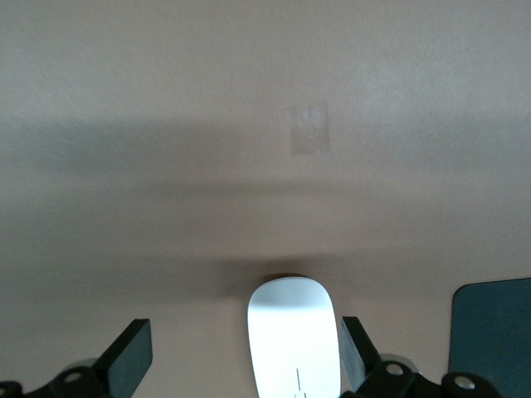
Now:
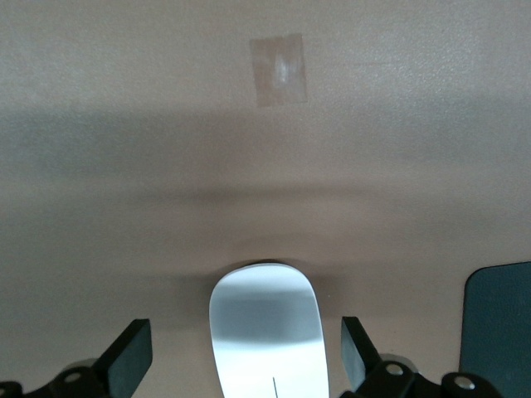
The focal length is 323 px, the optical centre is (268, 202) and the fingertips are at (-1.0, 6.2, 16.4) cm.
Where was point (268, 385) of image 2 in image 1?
[292, 376]
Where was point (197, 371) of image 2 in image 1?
[227, 350]
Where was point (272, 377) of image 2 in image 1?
[296, 368]
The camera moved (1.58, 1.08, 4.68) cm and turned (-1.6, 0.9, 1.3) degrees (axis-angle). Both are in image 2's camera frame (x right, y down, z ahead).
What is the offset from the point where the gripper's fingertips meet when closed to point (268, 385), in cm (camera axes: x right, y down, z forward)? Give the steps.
Match in image 1: (292, 376)
Lens distortion: small
With the camera's turn undone = (292, 376) rotated by (1.6, -0.9, -1.3) degrees = (290, 364)
Parallax in x = 290 - 268 = 22 px
Pixels from centre = 290 - 268 = 22 px
Depth = (focal length * move right - pixels from centre * move ahead) / parallax = (323 * 1.58 - 22 * 4.68) / 22 = (510.34 - 102.96) / 22 = 407.38 / 22 = 18.5 cm
Right of the camera = (x - centre x) * depth / focal length = (268 - 268) * 18.5 / 323 = 0.0 cm
Down from the camera = (y - centre y) * depth / focal length = (385 - 202) * 18.5 / 323 = 10.5 cm
From the fingertips = (right, down, depth) - fingertips = (0.0, 10.5, 18.5) - (-1.0, 6.2, 16.4) = (1.0, 4.3, 2.1) cm
Between the fingers? no
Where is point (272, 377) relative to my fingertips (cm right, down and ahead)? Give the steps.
Match in image 1: (296, 368)
Lens distortion: small
With the camera's turn undone = (296, 368) rotated by (1.6, -0.9, -1.3) degrees = (294, 356)
Parallax in x = 294 - 272 = 22 px
Pixels from centre = 294 - 268 = 26 px
Depth = (focal length * move right - pixels from centre * move ahead) / parallax = (323 * 1.58 - 26 * 4.68) / 22 = (510.34 - 121.68) / 22 = 388.66 / 22 = 17.7 cm
Right of the camera = (x - centre x) * depth / focal length = (272 - 268) * 17.7 / 323 = 0.2 cm
Down from the camera = (y - centre y) * depth / focal length = (377 - 202) * 17.7 / 323 = 9.6 cm
From the fingertips = (right, down, depth) - fingertips = (0.2, 9.6, 17.7) - (-1.0, 6.2, 16.4) = (1.2, 3.4, 1.3) cm
Between the fingers? no
